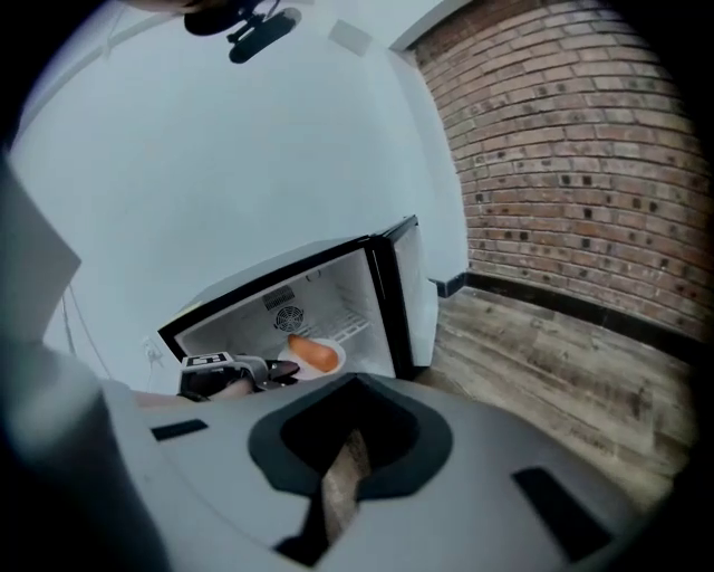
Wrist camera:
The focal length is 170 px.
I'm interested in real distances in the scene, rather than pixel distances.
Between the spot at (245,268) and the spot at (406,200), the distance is 76.3 centimeters.
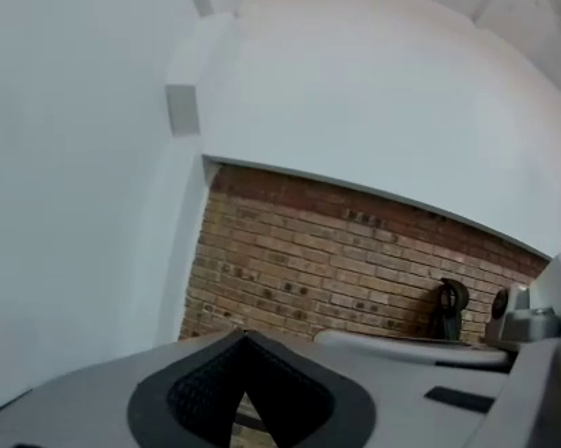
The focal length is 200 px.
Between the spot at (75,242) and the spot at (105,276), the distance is 20.3 centimeters.
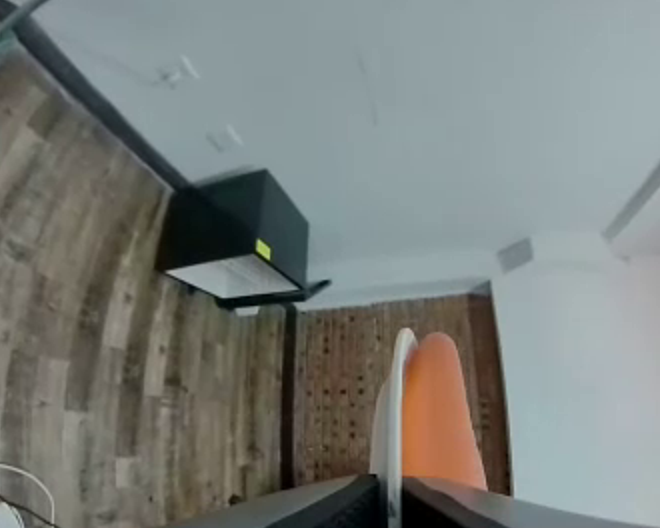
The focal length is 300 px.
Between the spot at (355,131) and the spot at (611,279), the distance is 169.8 centimeters.
